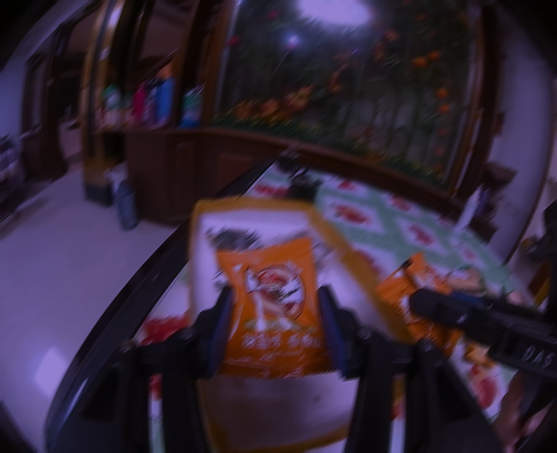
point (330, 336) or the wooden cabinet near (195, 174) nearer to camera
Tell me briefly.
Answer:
The closer one is point (330, 336).
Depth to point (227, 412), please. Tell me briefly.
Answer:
About 11.6 cm from the camera.
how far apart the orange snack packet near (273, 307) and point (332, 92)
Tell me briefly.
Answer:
About 136.2 cm apart.
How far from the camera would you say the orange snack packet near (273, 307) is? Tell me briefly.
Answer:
11.1 cm.
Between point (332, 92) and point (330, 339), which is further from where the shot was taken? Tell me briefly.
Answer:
I'd go with point (332, 92).
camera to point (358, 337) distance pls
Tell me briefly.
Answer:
That's 7.3 cm.
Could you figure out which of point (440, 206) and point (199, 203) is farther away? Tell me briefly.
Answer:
Point (440, 206), by depth.
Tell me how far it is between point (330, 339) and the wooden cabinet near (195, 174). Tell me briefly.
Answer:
I'd say 150.8 cm.
